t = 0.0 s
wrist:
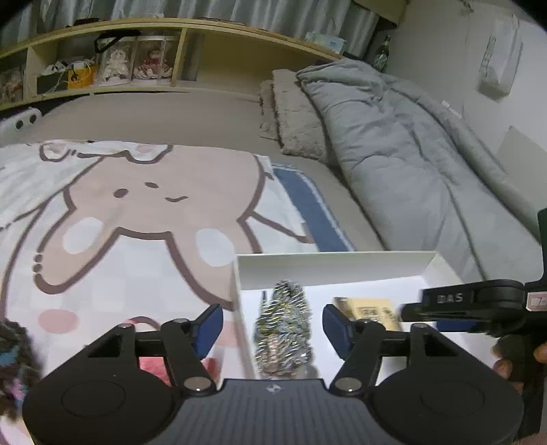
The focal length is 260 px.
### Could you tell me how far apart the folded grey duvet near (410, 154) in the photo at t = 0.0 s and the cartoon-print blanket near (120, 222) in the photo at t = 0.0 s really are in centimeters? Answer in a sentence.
The estimated distance from the cartoon-print blanket near (120, 222) in the photo at t = 0.0 s to the folded grey duvet near (410, 154) in the photo at t = 0.0 s is 58.2 cm.

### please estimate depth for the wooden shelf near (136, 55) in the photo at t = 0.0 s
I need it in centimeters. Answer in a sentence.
From the lens, the wooden shelf near (136, 55) in the photo at t = 0.0 s is about 68.4 cm away.

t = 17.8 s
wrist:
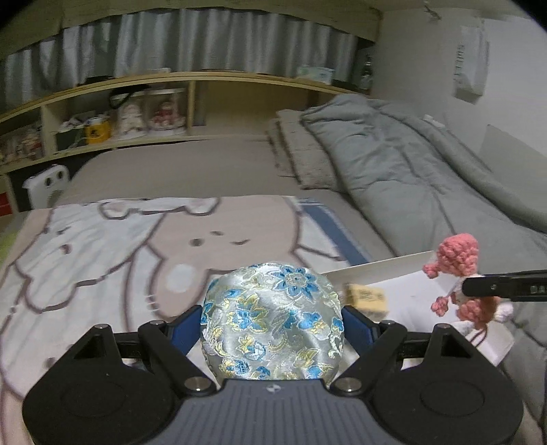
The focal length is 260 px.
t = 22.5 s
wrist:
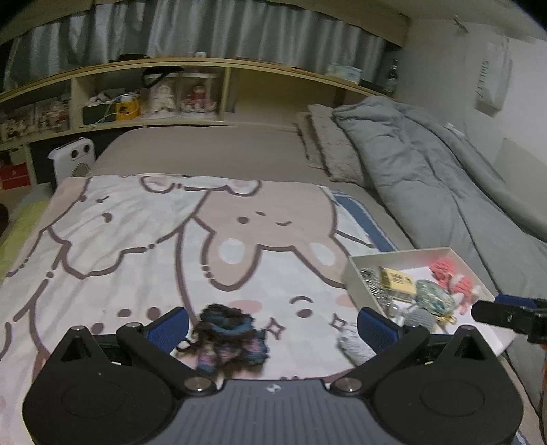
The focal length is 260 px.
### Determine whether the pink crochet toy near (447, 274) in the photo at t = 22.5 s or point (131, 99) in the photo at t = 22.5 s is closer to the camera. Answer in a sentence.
Comparing the pink crochet toy near (447, 274) in the photo at t = 22.5 s and point (131, 99) in the photo at t = 22.5 s, the smaller distance from the camera belongs to the pink crochet toy near (447, 274) in the photo at t = 22.5 s.

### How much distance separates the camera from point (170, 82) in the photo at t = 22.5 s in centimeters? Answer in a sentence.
The depth of point (170, 82) in the photo at t = 22.5 s is 87.6 cm.

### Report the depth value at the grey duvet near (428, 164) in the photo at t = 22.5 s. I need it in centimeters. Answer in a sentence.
The distance from the camera to the grey duvet near (428, 164) in the photo at t = 22.5 s is 69.2 cm.

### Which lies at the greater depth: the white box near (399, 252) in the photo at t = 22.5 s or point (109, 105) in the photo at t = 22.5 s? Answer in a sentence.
Comparing how far the white box near (399, 252) in the photo at t = 22.5 s and point (109, 105) in the photo at t = 22.5 s are from the camera, the farther is point (109, 105) in the photo at t = 22.5 s.

